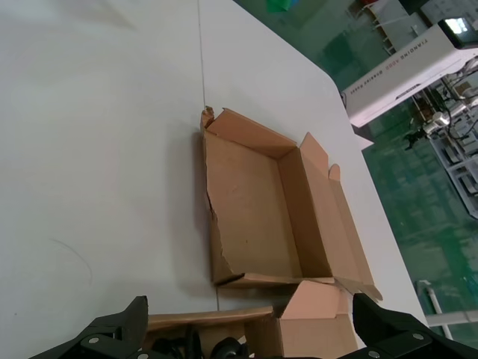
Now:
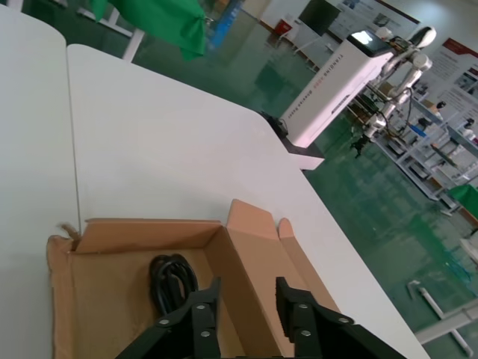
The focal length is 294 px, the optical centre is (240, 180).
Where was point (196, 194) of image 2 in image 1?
[275, 124]
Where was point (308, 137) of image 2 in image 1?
[364, 117]
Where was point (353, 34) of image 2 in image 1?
[447, 20]
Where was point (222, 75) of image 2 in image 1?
[294, 36]
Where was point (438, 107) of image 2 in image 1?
out of view
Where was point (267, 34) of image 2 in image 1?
[351, 1]
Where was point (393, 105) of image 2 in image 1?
[463, 106]
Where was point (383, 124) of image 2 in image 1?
[446, 123]
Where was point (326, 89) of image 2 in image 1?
[399, 72]
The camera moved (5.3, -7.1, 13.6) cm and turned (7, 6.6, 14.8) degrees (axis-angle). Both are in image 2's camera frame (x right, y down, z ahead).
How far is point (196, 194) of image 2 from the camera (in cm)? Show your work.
In image 1: (275, 124)
Lens distortion: small
Without the rotation = (275, 124) rotated by (-7, -6.6, -14.8) degrees = (230, 158)
Disparity in y = 158 − 194 = -36 px
Pixels from centre = 158 − 180 = -22 px
Depth = (focal length × move down − pixels from centre × move ahead) / disparity = (294 × (-7.1) − (-22) × 13.6) / (-36) = (-2087.4 − (-299.2)) / (-36) = -1788.2 / (-36) = 49.7 cm
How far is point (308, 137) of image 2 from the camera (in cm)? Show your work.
In image 1: (364, 117)
Lens distortion: small
Without the rotation = (364, 117) rotated by (-7, -6.6, -14.8) degrees = (310, 132)
Disparity in y = 132 − 137 = -5 px, too small to triangulate
Estimated depth ≈ 212.3 cm
